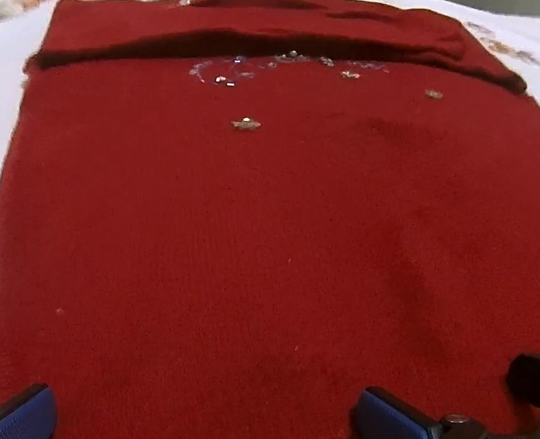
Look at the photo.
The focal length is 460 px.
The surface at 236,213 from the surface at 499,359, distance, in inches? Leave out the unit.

5.0

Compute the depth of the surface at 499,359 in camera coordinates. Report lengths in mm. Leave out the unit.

161

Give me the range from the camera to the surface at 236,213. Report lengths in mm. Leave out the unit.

202

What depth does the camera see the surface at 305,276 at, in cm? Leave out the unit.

18.0

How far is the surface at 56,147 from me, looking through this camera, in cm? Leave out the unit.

22.6

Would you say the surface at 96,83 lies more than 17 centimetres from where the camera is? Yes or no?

Yes

